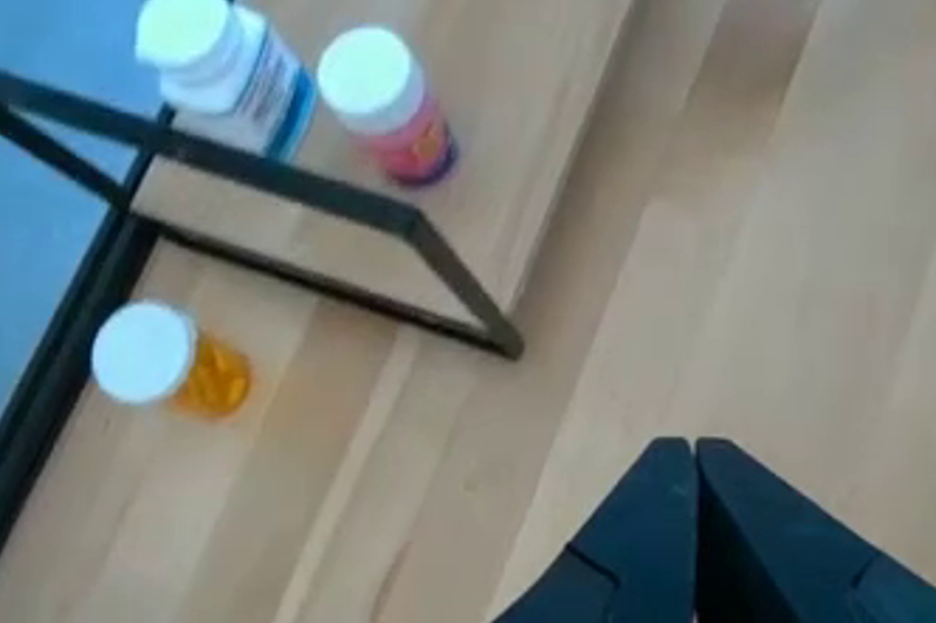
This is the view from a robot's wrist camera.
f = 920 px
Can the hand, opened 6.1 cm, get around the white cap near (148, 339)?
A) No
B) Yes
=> B)
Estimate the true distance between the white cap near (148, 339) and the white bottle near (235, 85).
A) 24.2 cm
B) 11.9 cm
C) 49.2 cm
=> B)
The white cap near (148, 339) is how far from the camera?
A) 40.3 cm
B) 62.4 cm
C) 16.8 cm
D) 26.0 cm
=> A)
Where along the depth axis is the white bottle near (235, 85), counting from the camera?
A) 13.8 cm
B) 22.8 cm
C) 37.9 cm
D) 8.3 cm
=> C)
